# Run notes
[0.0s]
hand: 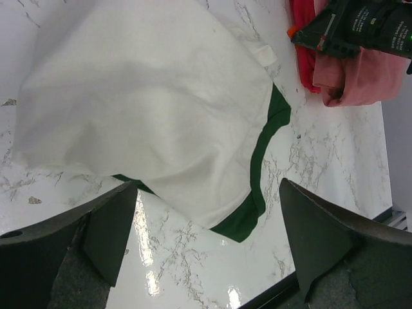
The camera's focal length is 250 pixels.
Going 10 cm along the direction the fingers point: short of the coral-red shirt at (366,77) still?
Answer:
Yes
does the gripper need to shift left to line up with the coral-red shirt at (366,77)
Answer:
No
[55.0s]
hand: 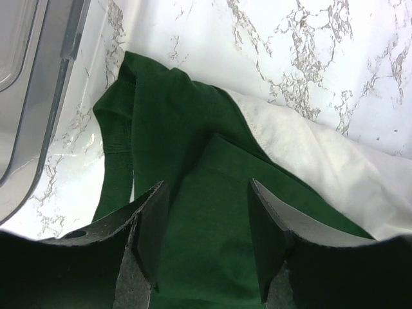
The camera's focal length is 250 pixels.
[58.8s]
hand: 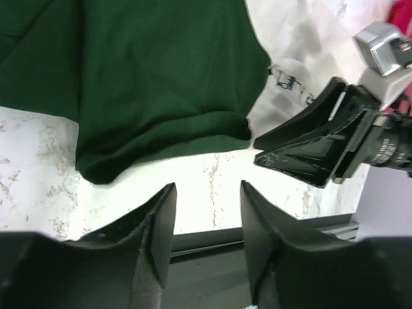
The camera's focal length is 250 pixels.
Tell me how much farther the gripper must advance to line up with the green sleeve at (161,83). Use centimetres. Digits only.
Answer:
11.2
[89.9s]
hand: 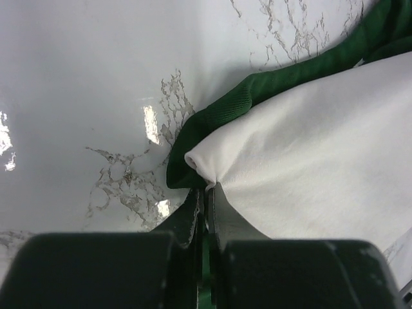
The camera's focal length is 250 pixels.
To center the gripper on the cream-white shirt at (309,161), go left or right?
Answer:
right
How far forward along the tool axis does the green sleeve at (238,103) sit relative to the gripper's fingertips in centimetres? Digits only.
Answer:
3.1
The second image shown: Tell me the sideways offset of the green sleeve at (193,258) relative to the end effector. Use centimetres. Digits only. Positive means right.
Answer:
-1.2
